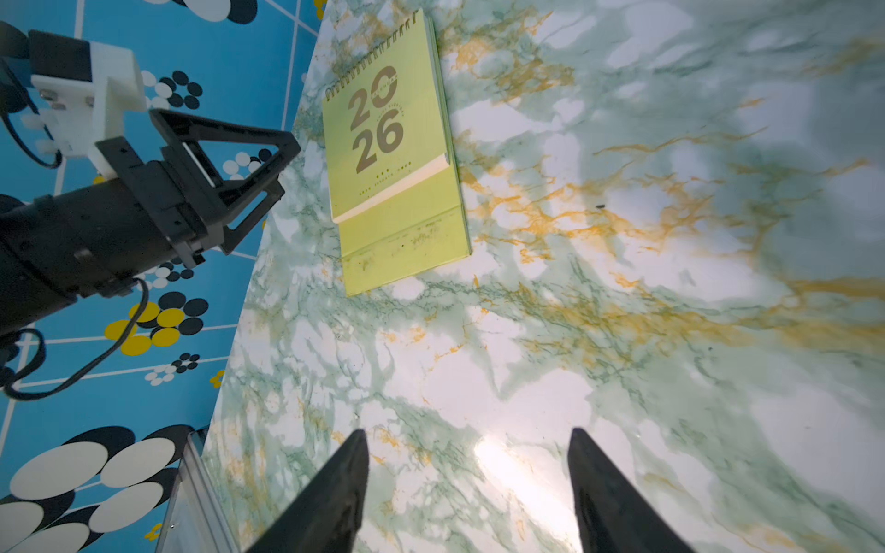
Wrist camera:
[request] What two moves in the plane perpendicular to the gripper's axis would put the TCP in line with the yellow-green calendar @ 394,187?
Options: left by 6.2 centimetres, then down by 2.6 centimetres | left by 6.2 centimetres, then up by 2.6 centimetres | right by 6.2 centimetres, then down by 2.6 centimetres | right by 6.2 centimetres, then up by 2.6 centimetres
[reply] left by 6.2 centimetres, then up by 2.6 centimetres
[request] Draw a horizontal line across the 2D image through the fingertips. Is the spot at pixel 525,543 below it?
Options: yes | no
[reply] yes
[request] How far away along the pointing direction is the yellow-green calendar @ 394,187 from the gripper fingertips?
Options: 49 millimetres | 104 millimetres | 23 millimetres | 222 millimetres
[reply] 222 millimetres
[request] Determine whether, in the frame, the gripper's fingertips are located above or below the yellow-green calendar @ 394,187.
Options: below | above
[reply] below
